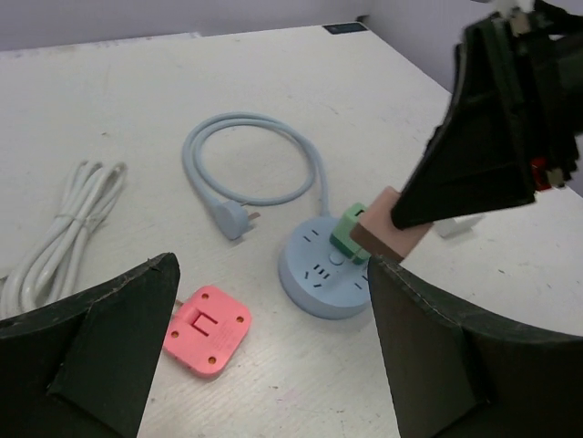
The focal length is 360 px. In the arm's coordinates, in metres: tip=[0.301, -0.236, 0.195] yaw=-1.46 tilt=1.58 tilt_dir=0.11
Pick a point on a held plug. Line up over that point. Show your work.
Held plug: at (392, 225)
Spot straight below the gripper: (222, 384)
Gap right in the image ≈ 0.092 m
Gap up in the image ≈ 0.072 m
Image right, in the arm's axes = (cos(yaw), sin(yaw)) = (cos(-1.46), sin(-1.46)) = (0.111, -0.994)
Image up, in the arm's axes = (-sin(yaw), cos(yaw)) = (0.994, 0.111)
Move = gap right · image right + gap up · image up = 0.092 · (0.111, -0.994) + 0.072 · (0.994, 0.111) = (0.082, -0.083) m
Goal = tip + move = (0.301, -0.236) + (0.082, -0.083) = (0.383, -0.319) m
Distance to move = √(0.082² + (-0.083)²) = 0.117 m
Lined up before moving (within 0.02 m)? 0.117 ≥ 0.02, so no
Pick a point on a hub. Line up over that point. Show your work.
Hub: at (318, 279)
Spot straight below the gripper: (222, 384)
Gap right in the image ≈ 0.073 m
Gap up in the image ≈ 0.087 m
Image right, in the arm's axes = (cos(yaw), sin(yaw)) = (cos(-1.46), sin(-1.46)) = (0.111, -0.994)
Image up, in the arm's axes = (-sin(yaw), cos(yaw)) = (0.994, 0.111)
Move = gap right · image right + gap up · image up = 0.073 · (0.111, -0.994) + 0.087 · (0.994, 0.111) = (0.095, -0.063) m
Goal = tip + move = (0.301, -0.236) + (0.095, -0.063) = (0.396, -0.299) m
Distance to move = √(0.095² + (-0.063)²) = 0.114 m
Lined up before moving (within 0.02 m)? 0.114 ≥ 0.02, so no
